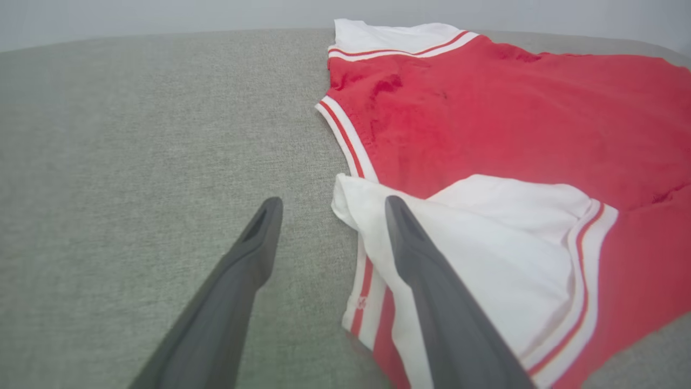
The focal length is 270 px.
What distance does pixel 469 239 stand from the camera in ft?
0.417

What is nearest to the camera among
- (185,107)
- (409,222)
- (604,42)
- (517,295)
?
(409,222)

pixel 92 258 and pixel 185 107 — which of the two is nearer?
pixel 92 258

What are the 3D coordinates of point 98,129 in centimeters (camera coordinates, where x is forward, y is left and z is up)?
(17.8, 17.1, 3.8)

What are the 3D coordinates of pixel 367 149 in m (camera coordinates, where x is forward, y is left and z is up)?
(0.176, -0.015, 0.023)

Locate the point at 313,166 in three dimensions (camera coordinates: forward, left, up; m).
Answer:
(0.169, 0.020, 0.012)

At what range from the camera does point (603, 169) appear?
0.593 ft

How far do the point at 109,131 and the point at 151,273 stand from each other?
11.7 cm

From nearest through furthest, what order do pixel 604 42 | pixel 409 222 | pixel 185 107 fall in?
1. pixel 409 222
2. pixel 185 107
3. pixel 604 42

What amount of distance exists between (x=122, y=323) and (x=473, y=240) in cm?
16.5

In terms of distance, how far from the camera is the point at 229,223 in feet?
0.469

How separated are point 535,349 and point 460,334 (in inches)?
3.23

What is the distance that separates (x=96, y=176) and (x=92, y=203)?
0.020 m

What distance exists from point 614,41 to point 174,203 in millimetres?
558

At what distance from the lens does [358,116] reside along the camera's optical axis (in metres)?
0.188

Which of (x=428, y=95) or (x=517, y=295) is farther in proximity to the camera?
(x=428, y=95)

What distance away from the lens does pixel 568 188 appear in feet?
0.529

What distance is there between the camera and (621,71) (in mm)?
279

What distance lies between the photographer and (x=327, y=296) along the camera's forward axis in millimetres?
127

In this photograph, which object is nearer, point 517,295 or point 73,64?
point 517,295

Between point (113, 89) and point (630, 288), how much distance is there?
376 millimetres

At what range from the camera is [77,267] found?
12.4 cm

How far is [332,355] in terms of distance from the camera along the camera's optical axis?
4.48 inches
